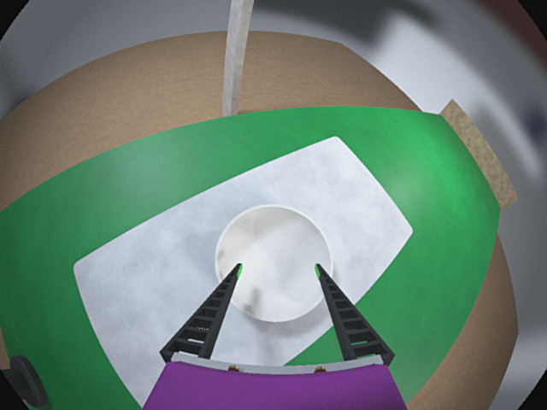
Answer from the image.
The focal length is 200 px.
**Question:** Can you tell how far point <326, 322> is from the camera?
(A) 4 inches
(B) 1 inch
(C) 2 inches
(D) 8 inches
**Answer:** (D) 8 inches

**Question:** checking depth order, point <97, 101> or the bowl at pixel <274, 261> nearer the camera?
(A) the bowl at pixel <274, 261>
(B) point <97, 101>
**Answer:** (A) the bowl at pixel <274, 261>

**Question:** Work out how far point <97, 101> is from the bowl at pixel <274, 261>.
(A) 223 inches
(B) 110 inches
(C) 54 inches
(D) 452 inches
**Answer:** (B) 110 inches

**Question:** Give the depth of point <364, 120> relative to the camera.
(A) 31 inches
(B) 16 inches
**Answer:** (B) 16 inches

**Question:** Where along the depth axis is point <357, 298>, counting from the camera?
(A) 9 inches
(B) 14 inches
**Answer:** (A) 9 inches

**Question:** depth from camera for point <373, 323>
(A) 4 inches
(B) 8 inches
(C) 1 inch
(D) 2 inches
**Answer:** (B) 8 inches

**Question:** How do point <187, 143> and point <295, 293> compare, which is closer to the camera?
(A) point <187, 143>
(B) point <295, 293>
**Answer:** (B) point <295, 293>

